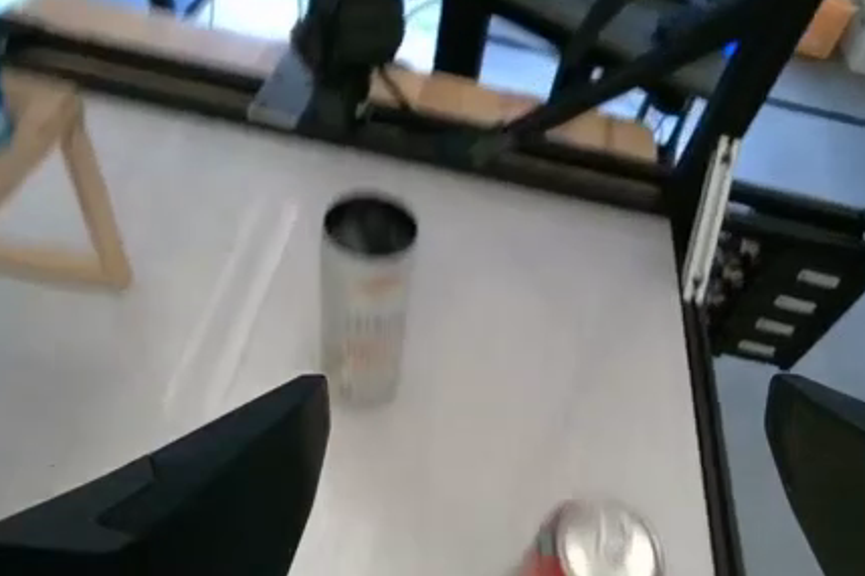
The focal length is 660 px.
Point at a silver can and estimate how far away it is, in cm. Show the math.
Location: (366, 300)
Opposite edges: (321, 294), (407, 304)
Size in the image = sqrt((407 - 321)^2 + (304 - 294)^2) = 87 px
Actual size: about 5.2 cm
Depth = focal length * actual size / size in the image = 660 * 5.2 / 87 = 39.4 cm
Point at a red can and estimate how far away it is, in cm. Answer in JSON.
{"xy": [587, 570], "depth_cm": 30.5}
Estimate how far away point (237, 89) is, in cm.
67.4
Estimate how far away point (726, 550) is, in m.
0.457
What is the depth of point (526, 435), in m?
0.486
